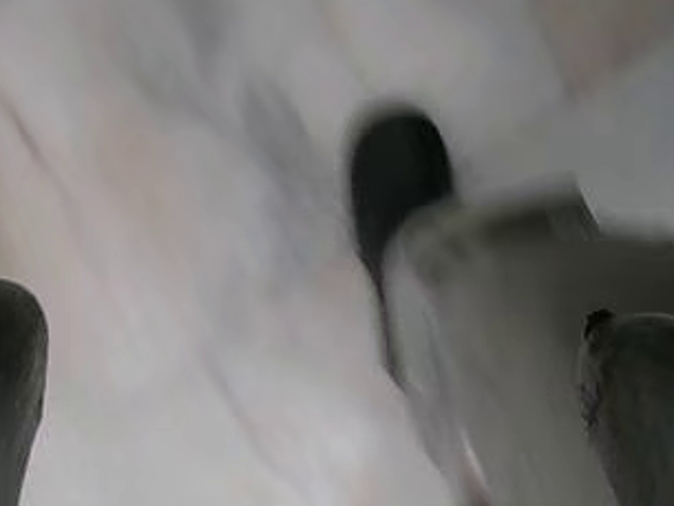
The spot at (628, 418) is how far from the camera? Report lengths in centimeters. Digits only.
9.7

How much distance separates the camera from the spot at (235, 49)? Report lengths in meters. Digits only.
0.603

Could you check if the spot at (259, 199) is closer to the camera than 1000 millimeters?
yes

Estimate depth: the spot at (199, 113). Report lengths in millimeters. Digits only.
610

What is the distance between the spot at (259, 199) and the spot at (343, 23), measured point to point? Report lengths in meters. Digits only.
0.132

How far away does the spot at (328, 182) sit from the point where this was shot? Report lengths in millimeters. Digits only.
620

